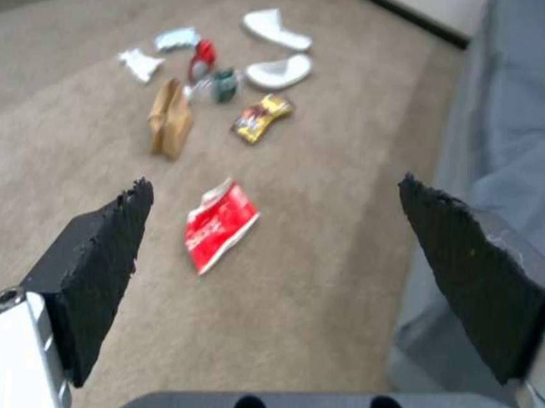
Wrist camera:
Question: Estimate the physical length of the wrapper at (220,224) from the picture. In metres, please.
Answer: 0.158 m

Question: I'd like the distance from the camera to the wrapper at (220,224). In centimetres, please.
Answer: 59.9 cm

